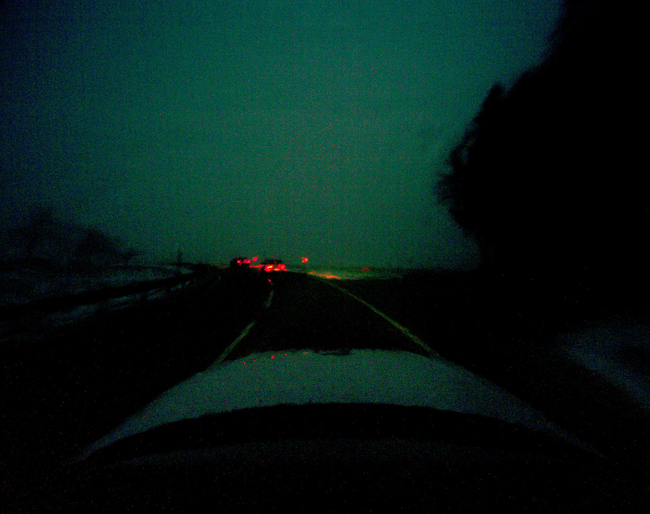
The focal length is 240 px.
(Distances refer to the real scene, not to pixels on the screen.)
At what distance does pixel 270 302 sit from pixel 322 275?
36.0 feet

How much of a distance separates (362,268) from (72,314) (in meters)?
18.2

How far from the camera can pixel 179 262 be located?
37.8 feet

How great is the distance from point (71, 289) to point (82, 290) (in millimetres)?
756

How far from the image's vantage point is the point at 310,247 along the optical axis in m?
25.2

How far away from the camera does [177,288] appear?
1147 cm

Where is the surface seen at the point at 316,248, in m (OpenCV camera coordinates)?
(-1.35, -0.70, 25.22)

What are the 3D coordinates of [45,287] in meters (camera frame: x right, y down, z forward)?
(-17.06, 1.90, 14.62)

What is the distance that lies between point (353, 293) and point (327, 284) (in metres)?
3.80

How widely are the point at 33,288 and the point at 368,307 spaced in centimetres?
1934

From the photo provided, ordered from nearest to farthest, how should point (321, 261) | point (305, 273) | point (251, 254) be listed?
point (305, 273), point (321, 261), point (251, 254)

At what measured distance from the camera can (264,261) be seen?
3500 centimetres

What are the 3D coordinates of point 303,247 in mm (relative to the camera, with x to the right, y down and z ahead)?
(-2706, -871, 25159)

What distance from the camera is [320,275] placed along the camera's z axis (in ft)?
66.3

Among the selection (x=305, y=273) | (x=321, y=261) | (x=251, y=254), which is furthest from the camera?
(x=251, y=254)

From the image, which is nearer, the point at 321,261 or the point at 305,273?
the point at 305,273

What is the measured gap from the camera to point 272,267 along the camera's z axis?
21.5 m

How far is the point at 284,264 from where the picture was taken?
21865mm

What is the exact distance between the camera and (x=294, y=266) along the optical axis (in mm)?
25066

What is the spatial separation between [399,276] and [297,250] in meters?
10.4

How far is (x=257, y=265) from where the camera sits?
129ft
